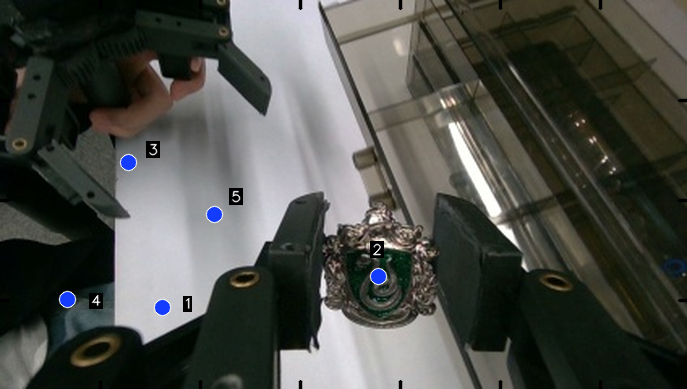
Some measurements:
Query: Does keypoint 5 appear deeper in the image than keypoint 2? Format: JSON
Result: {"result": true}
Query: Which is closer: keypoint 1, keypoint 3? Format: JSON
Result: {"result": "keypoint 1"}
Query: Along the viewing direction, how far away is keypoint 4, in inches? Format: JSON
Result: {"result_in": 14.0}
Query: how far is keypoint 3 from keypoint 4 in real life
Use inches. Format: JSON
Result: {"result_in": 7.1}
